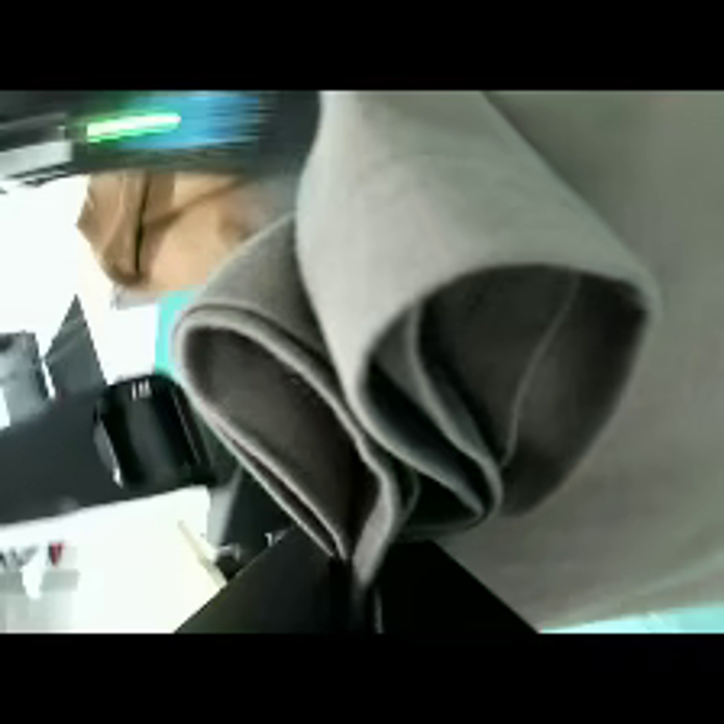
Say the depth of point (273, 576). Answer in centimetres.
Roughly 12.3 cm.
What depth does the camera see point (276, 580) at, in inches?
It's about 4.8 in away.
